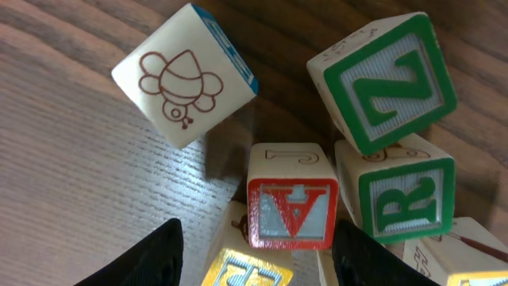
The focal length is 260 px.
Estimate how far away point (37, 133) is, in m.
0.110
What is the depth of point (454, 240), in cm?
10.8
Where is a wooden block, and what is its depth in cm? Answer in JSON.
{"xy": [291, 179], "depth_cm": 8.1}
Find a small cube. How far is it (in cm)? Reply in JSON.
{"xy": [461, 258], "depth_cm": 9.9}
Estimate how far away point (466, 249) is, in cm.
10.2
